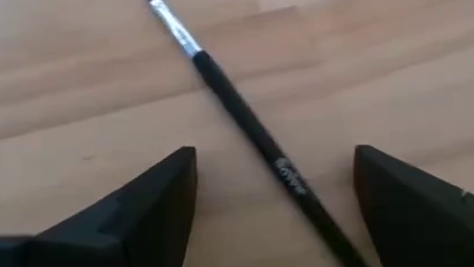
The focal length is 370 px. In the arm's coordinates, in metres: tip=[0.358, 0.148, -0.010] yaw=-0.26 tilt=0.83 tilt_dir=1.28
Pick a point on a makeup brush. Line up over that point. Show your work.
Makeup brush: at (242, 122)
Going straight down, the gripper lands at: (278, 166)
Offset right in the image ≈ -0.011 m
Offset up in the image ≈ 0.014 m
Image right, in the arm's axes = (cos(yaw), sin(yaw)) = (cos(-0.26), sin(-0.26)) = (0.966, -0.257)
Image up, in the arm's axes = (-sin(yaw), cos(yaw)) = (0.257, 0.966)
Move = offset right × image right + offset up × image up = -0.011 × (0.966, -0.257) + 0.014 × (0.257, 0.966) = (-0.007, 0.016) m
Goal = tip + move = (0.358, 0.148) + (-0.007, 0.016) = (0.351, 0.164) m
Distance to move = √((-0.007)² + 0.016²) = 0.017 m
Lined up before the move (within 0.02 m)? 0.017 < 0.02, so yes
